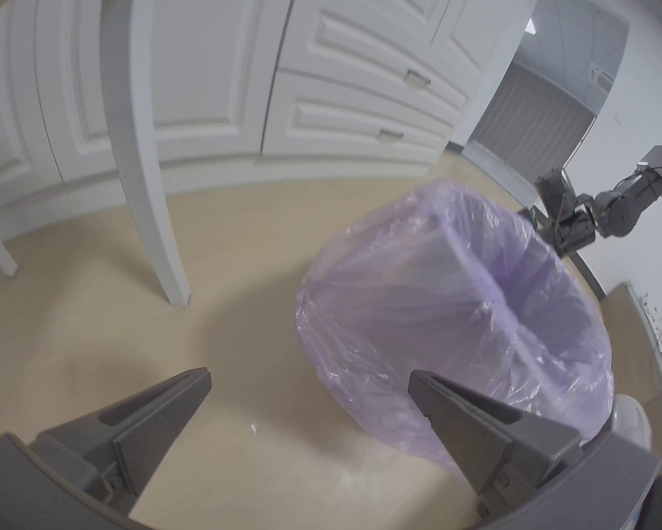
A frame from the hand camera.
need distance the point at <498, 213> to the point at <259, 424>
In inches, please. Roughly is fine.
14
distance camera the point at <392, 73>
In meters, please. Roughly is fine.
0.43
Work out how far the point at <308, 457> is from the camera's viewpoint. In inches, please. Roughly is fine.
8
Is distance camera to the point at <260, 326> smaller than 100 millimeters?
no
